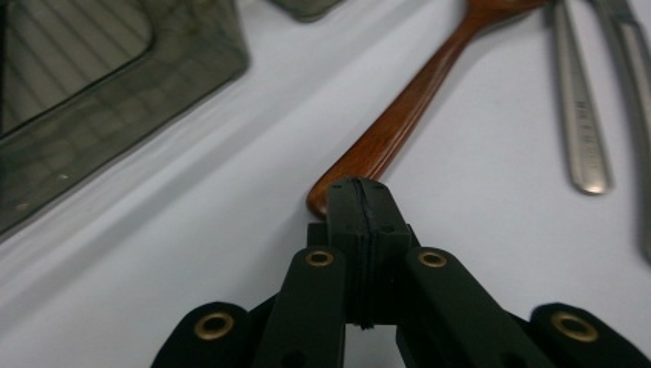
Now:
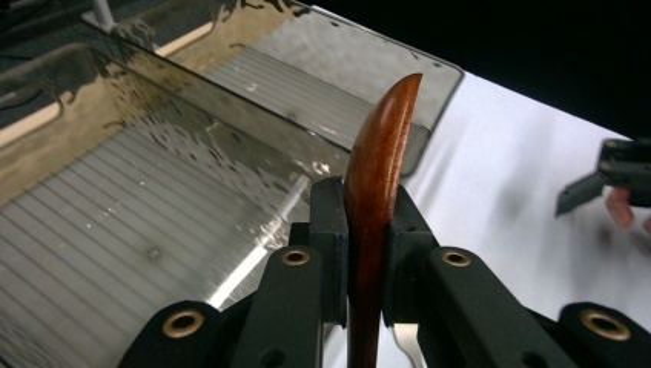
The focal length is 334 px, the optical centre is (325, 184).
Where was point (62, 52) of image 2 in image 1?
out of view
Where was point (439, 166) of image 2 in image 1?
out of view
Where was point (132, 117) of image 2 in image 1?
out of view
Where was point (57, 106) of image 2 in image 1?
out of view
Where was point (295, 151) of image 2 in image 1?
out of view
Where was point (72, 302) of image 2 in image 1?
out of view
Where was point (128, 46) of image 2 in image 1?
out of view
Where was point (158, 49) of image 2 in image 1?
out of view
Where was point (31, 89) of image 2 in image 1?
out of view
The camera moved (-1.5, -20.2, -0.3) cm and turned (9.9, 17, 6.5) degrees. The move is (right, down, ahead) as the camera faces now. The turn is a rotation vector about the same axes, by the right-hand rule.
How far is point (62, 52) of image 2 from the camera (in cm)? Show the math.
In image 1: out of view, so can't triangulate
Depth ≈ 23.7 cm
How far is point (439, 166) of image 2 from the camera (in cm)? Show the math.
In image 1: out of view, so can't triangulate
Depth ≈ 32.2 cm
